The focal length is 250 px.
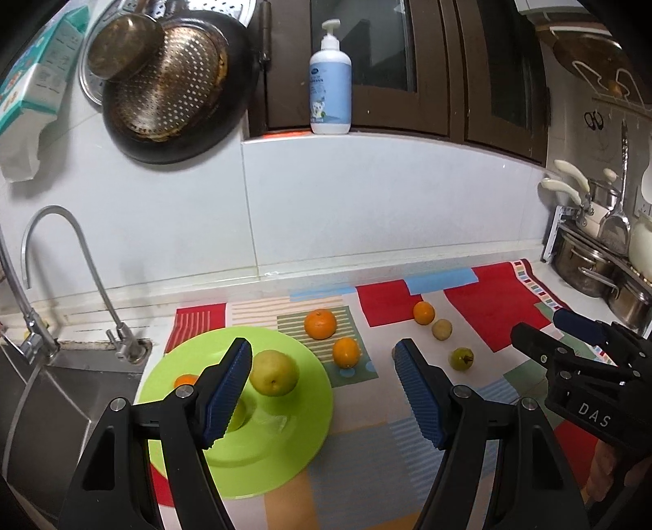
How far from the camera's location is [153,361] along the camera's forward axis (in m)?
0.28

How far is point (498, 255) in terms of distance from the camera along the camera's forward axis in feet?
1.48

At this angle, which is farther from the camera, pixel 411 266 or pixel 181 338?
pixel 411 266

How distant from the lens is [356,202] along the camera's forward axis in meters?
0.36

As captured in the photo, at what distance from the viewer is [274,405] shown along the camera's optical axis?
0.760 feet

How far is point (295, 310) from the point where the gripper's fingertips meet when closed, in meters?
0.24

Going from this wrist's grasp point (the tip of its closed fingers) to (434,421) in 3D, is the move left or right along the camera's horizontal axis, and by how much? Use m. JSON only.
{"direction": "right", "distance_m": 0.037}

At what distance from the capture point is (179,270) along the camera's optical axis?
1.157ft

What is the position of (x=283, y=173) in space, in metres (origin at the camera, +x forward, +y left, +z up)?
(0.315, 0.054, 0.140)

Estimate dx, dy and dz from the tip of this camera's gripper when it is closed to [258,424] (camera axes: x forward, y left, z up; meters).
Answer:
(0.081, 0.063, -0.112)

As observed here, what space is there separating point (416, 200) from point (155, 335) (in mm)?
474

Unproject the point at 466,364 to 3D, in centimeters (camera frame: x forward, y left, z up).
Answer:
(24.9, -17.0, -10.4)

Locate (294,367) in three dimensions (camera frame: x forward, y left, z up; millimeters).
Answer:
(248, 29, -95)

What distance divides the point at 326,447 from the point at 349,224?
30.0 cm

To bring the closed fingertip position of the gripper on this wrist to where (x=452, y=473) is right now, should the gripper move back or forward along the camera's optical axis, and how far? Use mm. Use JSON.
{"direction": "back", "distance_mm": 89}

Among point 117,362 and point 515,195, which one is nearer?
point 117,362

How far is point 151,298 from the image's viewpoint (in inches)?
13.80

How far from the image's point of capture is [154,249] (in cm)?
32.5

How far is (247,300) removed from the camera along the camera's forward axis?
14.94 inches

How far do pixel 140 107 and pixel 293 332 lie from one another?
0.36 m

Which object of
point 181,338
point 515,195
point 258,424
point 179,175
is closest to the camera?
point 258,424

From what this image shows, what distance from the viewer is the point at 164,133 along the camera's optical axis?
0.711ft

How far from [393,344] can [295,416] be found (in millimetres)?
157

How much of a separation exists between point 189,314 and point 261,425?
218 mm

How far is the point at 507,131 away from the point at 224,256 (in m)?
0.65

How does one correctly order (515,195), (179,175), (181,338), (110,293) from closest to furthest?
(179,175) → (181,338) → (110,293) → (515,195)

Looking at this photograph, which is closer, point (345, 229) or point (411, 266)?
point (345, 229)
